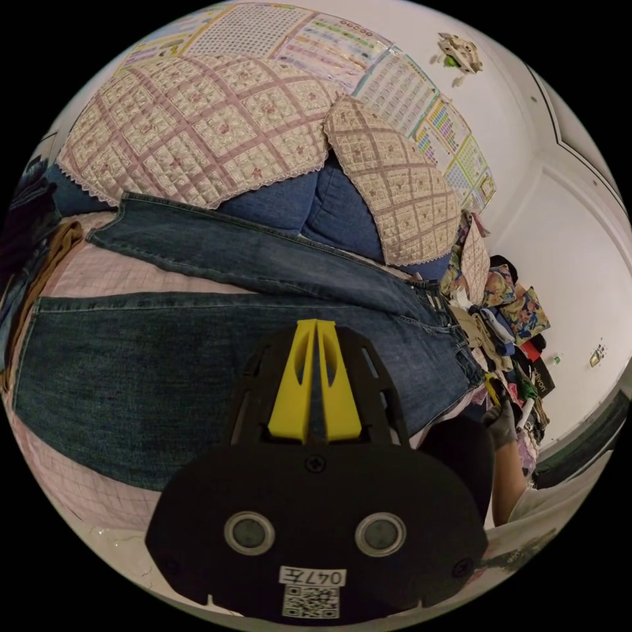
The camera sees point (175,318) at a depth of 32.4 cm.
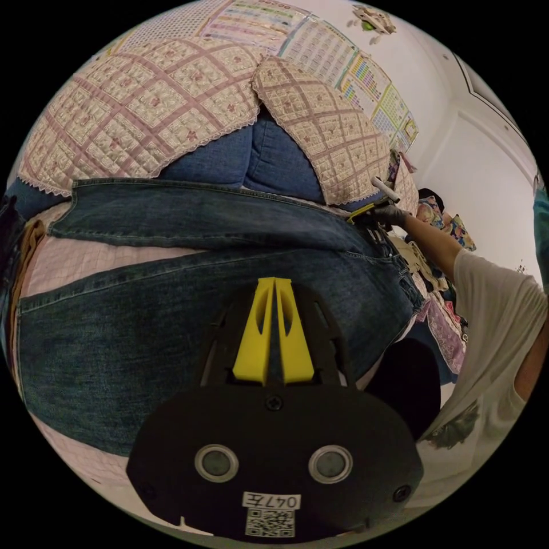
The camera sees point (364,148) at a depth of 91.0 cm.
